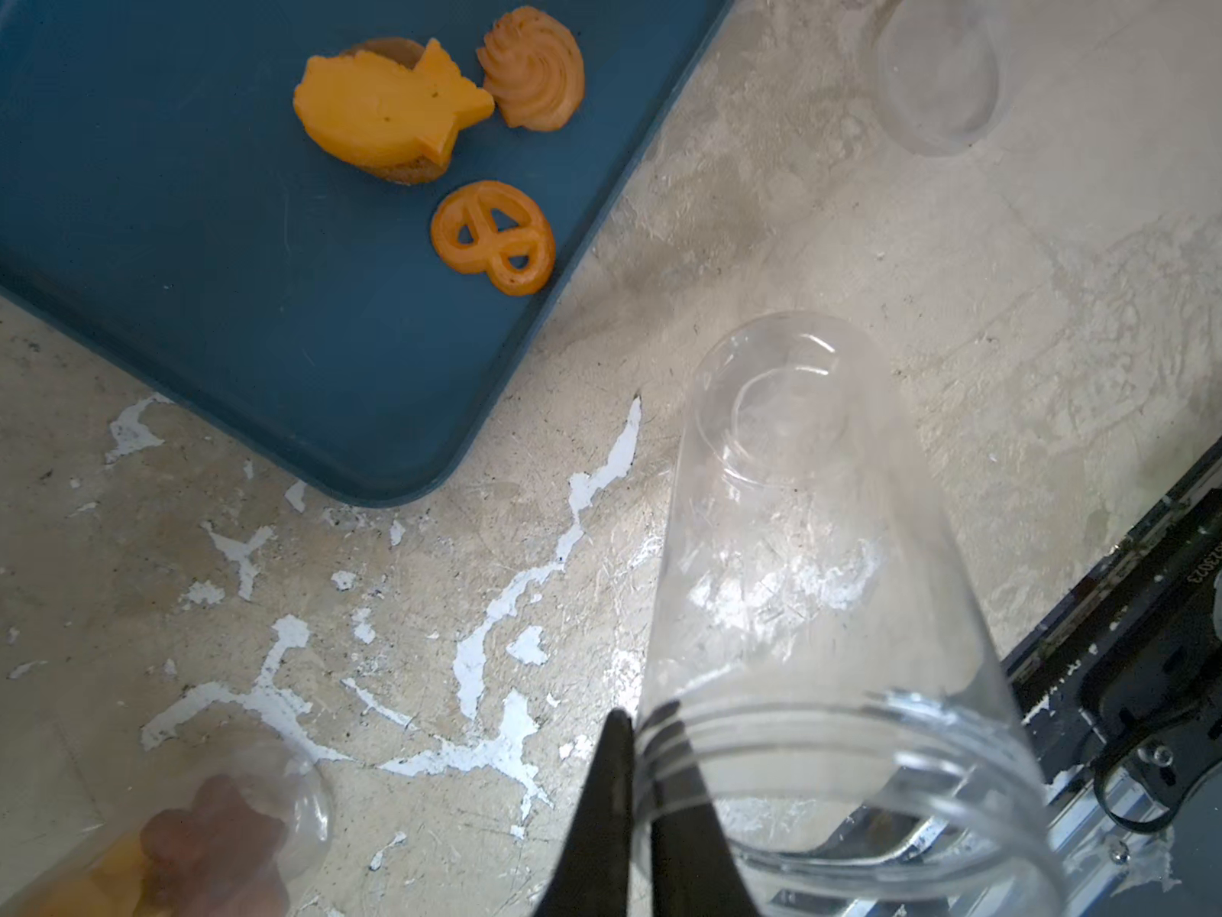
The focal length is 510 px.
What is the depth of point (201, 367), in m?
0.19
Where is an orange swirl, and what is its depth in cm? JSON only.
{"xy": [530, 59], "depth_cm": 19.4}
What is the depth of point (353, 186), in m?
0.20
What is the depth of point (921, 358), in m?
0.23
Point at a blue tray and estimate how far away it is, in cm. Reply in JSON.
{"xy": [122, 179], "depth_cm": 18.9}
